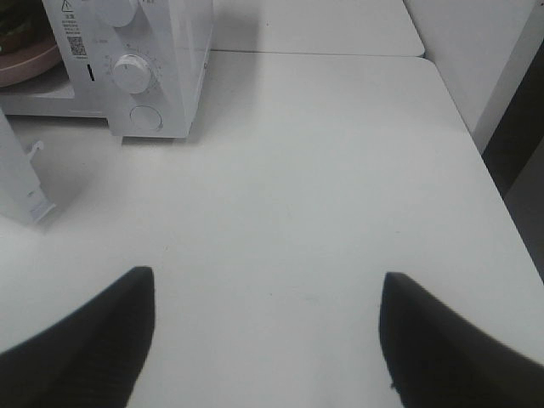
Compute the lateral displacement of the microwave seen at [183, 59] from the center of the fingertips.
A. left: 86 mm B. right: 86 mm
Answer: A
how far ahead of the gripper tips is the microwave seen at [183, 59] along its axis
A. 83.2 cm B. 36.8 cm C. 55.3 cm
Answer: B
